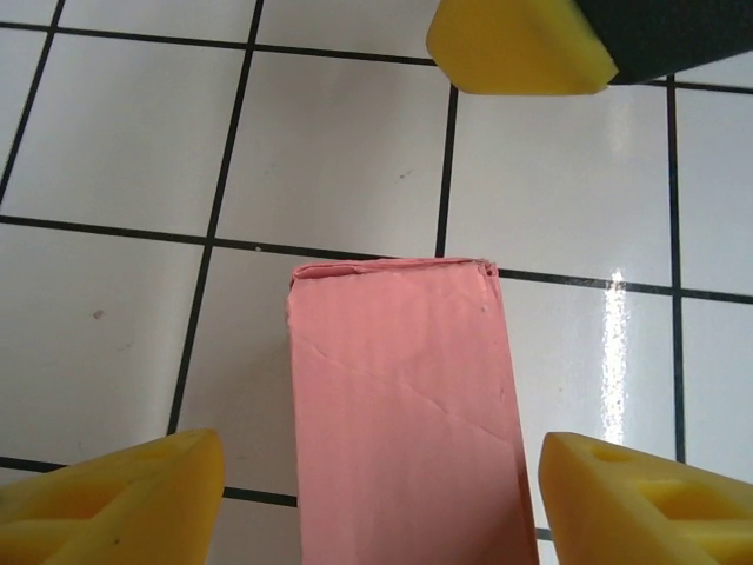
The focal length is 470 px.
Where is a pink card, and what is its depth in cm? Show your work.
Pixel: (414, 479)
Endpoints: (295, 421), (516, 408)
Size in the image = sqrt((516 - 295)**2 + (421 - 408)**2) = 221 px
Physical size ~ 4.1 cm
Distance = focal length * physical size / size in the image = 470 * 4.1 / 221 = 8.7 cm
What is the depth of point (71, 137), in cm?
21.6
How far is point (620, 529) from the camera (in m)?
0.07
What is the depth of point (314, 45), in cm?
22.4
